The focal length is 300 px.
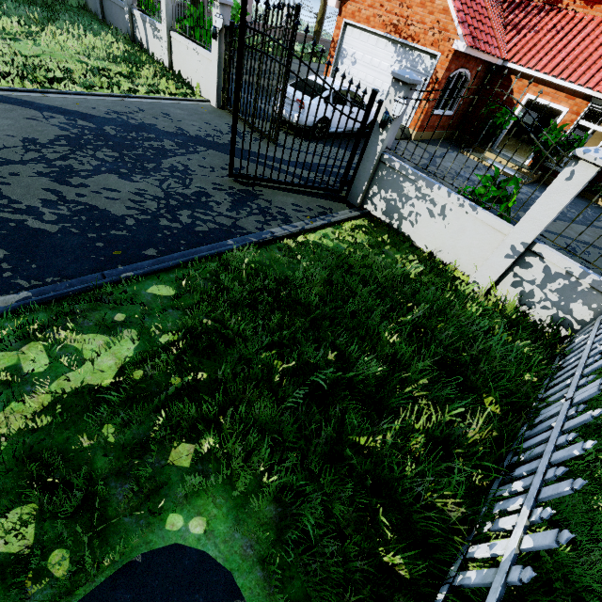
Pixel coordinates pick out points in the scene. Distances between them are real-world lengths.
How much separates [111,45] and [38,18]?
2.31m

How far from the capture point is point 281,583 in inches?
88.3

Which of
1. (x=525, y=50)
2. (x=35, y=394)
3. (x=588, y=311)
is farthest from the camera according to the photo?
(x=525, y=50)

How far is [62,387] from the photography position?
283 cm

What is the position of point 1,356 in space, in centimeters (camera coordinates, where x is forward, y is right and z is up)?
(291, -289, -53)

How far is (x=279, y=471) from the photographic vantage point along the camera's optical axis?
278 centimetres

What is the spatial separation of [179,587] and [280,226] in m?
5.05

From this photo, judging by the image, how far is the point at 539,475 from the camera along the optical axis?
8.15 feet

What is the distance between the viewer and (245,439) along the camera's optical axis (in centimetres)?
290

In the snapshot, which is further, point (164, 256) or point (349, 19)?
point (349, 19)

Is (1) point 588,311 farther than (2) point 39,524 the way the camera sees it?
Yes

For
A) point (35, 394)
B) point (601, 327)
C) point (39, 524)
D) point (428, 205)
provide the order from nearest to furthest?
point (39, 524) < point (35, 394) < point (601, 327) < point (428, 205)

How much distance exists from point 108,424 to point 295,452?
1706 millimetres

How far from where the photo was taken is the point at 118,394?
110 inches

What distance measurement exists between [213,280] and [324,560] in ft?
10.9

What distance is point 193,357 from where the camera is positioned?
338 cm

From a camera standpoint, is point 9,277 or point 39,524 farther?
point 9,277

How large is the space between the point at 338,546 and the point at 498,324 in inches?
164

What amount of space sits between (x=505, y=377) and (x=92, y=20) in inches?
793

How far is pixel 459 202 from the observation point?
5.57 metres

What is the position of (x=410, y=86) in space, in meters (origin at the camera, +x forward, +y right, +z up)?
(5.53, 2.01, 3.95)

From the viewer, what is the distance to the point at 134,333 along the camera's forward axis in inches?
134

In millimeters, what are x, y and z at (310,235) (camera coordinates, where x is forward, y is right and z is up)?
(5793, 190, 1258)
